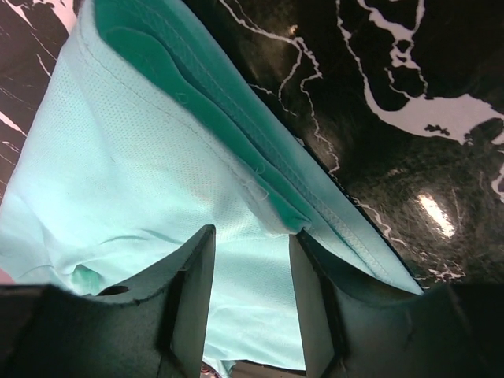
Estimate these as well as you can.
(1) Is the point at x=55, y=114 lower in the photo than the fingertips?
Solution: No
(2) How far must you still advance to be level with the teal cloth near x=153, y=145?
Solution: 0.7 inches
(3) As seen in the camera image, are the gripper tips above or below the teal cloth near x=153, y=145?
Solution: Below
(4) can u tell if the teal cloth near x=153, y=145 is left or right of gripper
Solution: Left
